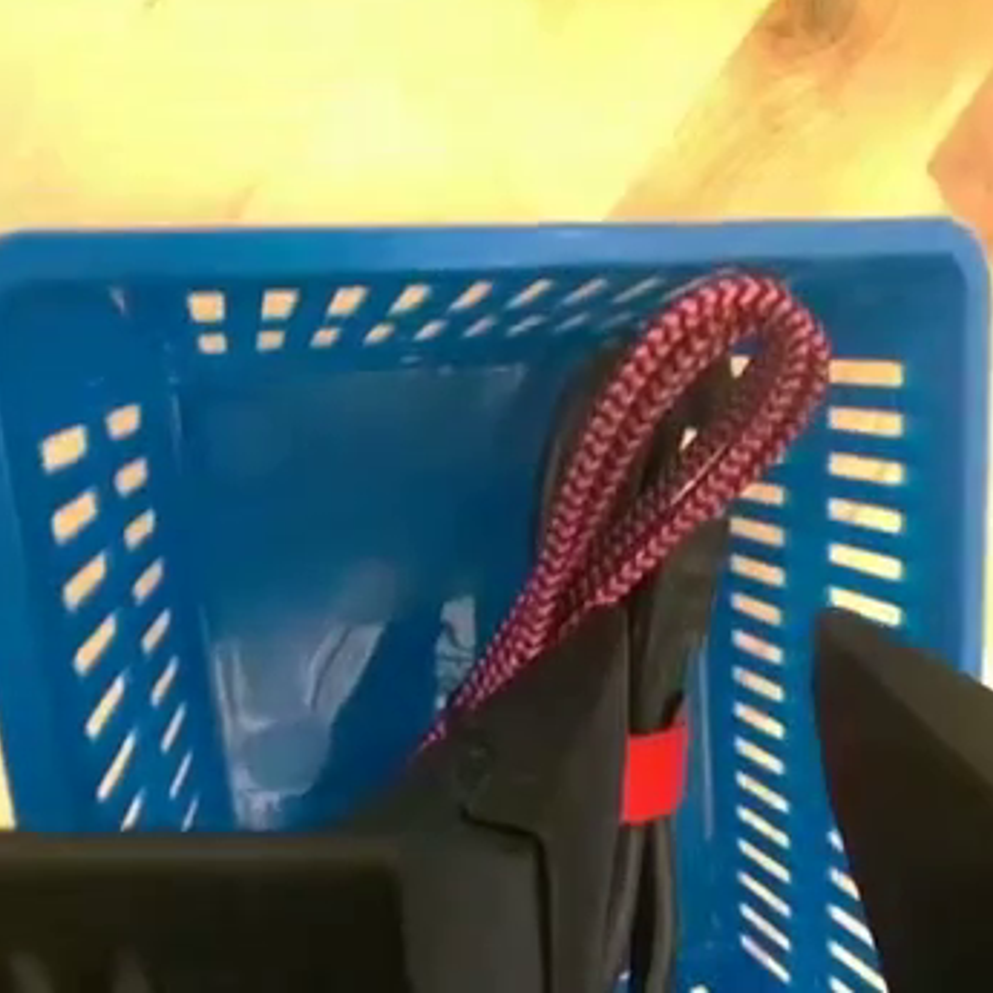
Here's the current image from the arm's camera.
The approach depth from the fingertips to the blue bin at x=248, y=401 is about 3.7 centimetres.
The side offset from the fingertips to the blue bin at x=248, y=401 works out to 6.7 centimetres to the left.
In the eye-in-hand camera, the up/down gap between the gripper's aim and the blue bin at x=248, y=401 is 1.8 centimetres up.
